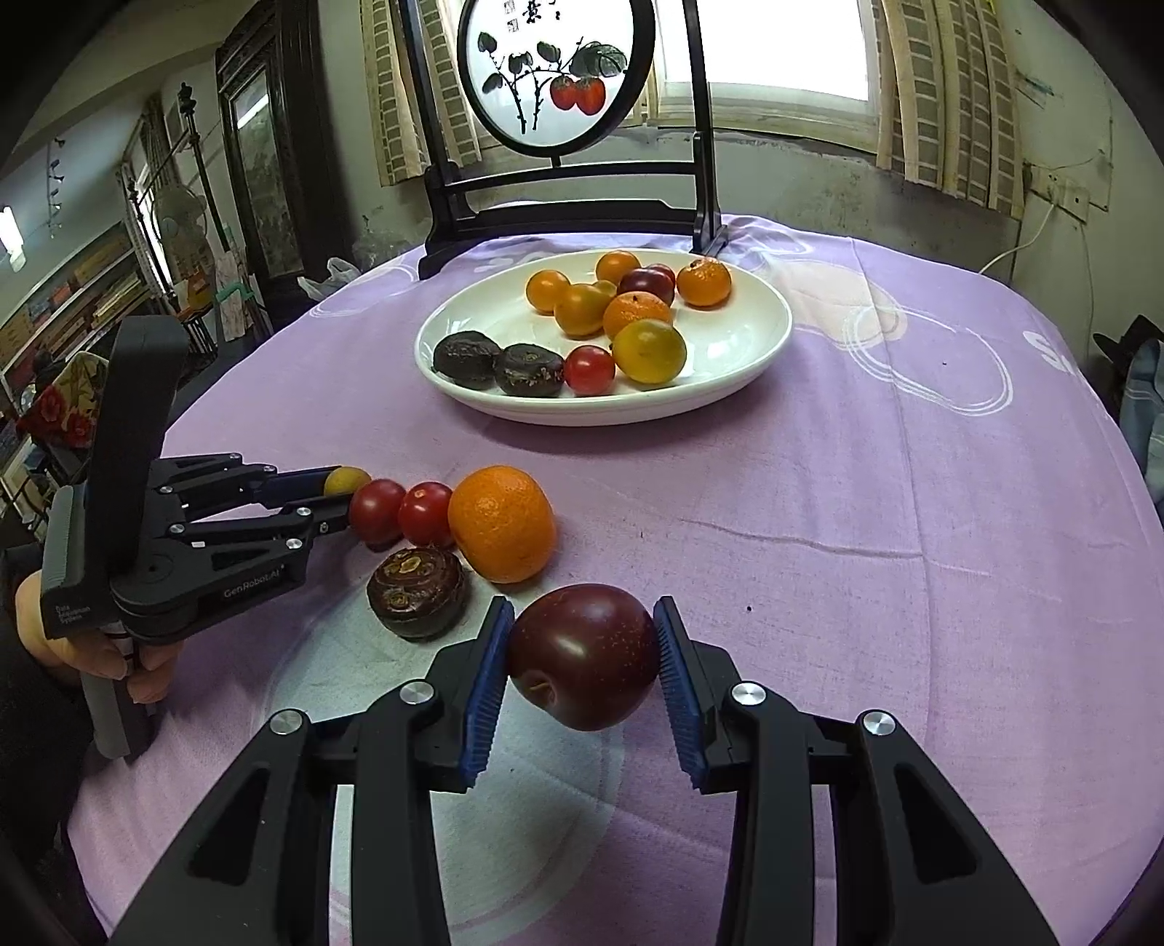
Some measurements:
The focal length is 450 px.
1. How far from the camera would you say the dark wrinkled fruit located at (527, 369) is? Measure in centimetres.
About 24.1 cm.
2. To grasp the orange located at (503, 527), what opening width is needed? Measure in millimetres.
It measures about 38 mm.
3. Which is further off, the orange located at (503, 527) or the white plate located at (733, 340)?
The farther one is the white plate.
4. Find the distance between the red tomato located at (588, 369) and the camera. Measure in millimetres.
Approximately 236 mm.
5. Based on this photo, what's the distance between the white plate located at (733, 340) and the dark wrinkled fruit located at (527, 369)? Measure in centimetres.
Around 14.6 cm.
